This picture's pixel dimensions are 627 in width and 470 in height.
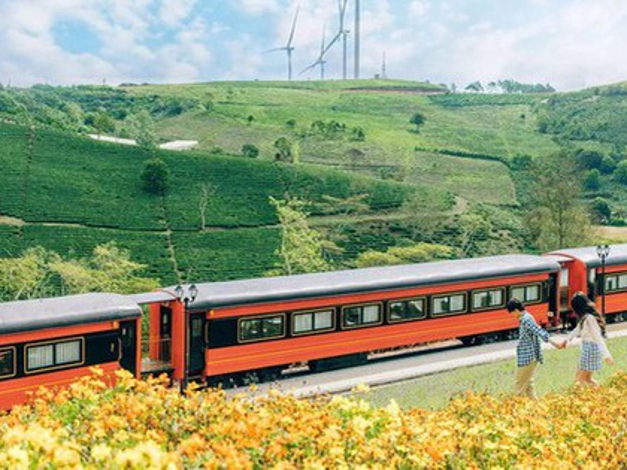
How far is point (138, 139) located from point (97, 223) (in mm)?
22442

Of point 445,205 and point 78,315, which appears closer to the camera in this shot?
point 78,315

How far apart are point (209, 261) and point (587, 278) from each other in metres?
26.1

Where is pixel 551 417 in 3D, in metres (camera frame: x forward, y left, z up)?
(9.53, -2.78, -2.13)

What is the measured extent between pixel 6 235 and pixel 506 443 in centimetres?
4457

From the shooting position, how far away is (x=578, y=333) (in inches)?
500

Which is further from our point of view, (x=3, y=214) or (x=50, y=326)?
(x=3, y=214)

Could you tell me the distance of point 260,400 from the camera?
26.1 ft

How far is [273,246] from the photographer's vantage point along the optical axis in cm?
5306

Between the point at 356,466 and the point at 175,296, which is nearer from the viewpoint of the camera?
the point at 356,466

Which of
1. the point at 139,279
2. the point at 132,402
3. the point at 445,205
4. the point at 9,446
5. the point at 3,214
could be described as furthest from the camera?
the point at 445,205

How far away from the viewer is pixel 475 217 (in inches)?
2330

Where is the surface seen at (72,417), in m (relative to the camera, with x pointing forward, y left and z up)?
(7.11, 2.16, -1.63)

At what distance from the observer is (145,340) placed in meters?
22.3

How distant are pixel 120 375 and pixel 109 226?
45.5 metres

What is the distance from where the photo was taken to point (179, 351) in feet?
64.5

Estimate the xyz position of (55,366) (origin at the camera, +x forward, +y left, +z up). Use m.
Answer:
(17.56, 5.70, -2.91)

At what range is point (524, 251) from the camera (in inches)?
2331

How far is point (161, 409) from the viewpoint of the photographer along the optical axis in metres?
6.94

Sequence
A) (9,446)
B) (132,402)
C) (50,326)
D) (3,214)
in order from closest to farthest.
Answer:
(9,446) → (132,402) → (50,326) → (3,214)

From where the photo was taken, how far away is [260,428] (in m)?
6.19

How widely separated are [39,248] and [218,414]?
38695 mm

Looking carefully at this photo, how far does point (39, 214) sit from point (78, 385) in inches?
1823
